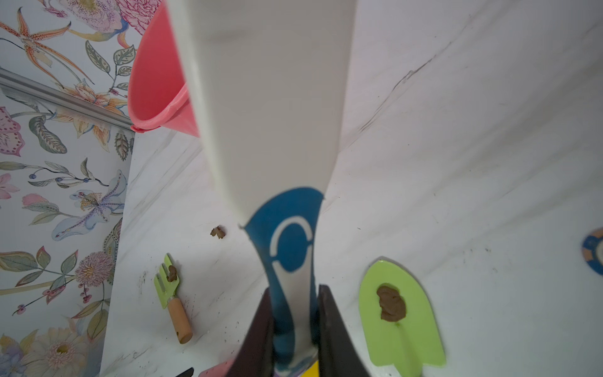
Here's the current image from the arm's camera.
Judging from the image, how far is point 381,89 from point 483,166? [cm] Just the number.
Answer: 14.9
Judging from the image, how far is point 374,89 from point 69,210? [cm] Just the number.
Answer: 83.1
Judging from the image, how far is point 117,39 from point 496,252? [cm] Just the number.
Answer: 76.5
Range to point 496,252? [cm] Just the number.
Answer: 20.2
